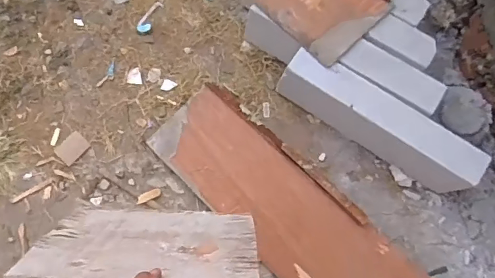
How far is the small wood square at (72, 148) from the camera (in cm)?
142.0
